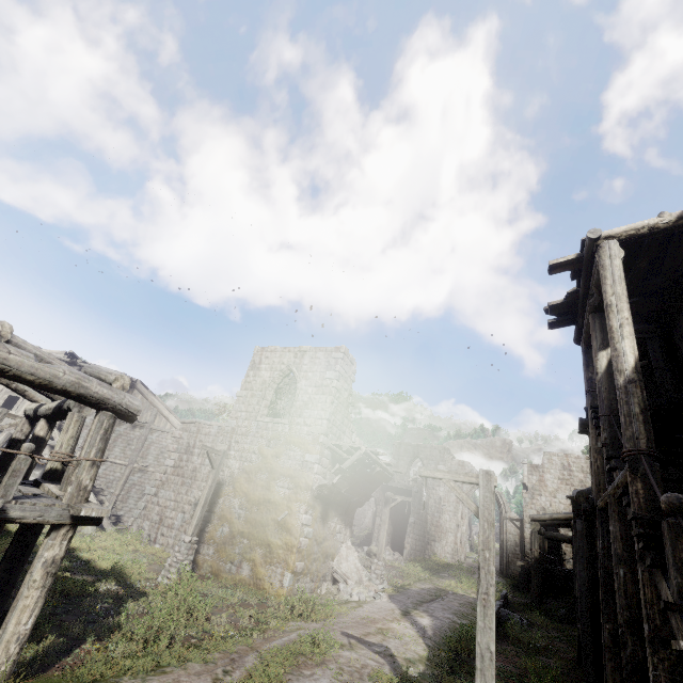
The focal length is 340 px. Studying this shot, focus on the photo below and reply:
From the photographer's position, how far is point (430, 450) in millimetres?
37219

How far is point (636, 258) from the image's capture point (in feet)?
29.2

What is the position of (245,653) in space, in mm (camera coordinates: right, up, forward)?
(-2244, -7334, 8023)

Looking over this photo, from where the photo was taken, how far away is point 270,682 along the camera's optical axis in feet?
23.0

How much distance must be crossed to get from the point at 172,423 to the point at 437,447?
1035 inches

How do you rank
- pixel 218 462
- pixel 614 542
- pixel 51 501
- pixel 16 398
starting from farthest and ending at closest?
1. pixel 16 398
2. pixel 218 462
3. pixel 614 542
4. pixel 51 501

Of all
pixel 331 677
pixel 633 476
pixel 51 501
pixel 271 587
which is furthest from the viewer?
pixel 271 587

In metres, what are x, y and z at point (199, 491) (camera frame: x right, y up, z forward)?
(-7.75, -8.16, 18.58)

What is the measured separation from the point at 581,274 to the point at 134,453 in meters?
28.5

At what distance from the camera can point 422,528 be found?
32125 millimetres

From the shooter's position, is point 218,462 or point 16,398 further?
point 16,398

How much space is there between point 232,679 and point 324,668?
2503 mm

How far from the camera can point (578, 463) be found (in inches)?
1233

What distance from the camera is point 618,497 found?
21.4ft

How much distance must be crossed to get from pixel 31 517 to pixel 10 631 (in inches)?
67.2

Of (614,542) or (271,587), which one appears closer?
(614,542)

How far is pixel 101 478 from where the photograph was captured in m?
22.3

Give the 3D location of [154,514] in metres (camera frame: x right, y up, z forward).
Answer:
(-10.36, -9.59, 18.89)

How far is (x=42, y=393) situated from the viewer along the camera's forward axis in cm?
1016

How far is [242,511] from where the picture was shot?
15609 mm

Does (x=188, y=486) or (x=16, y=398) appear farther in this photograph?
(x=16, y=398)

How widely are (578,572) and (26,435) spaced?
18.5 metres

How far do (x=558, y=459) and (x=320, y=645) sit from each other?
103 ft
